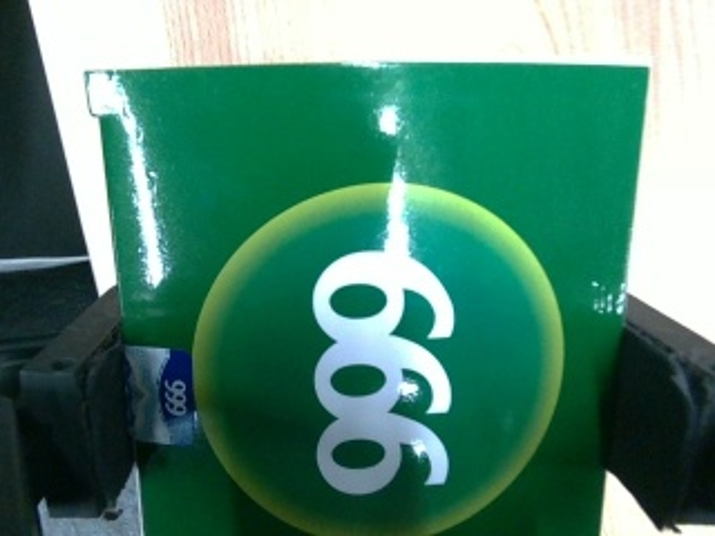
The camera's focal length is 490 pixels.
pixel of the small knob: not in frame
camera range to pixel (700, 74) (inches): 6.0
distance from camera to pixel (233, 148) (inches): 2.4
